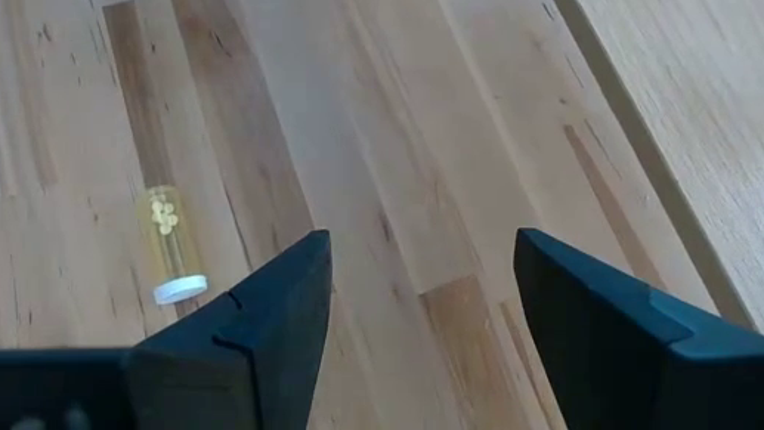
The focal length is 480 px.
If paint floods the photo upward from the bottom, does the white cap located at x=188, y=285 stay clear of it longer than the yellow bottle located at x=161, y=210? no
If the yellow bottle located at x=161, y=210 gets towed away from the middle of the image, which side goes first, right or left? left
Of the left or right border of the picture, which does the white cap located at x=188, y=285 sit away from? right
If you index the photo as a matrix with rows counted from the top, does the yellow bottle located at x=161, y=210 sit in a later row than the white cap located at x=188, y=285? no
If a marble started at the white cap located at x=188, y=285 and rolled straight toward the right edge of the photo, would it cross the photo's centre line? yes
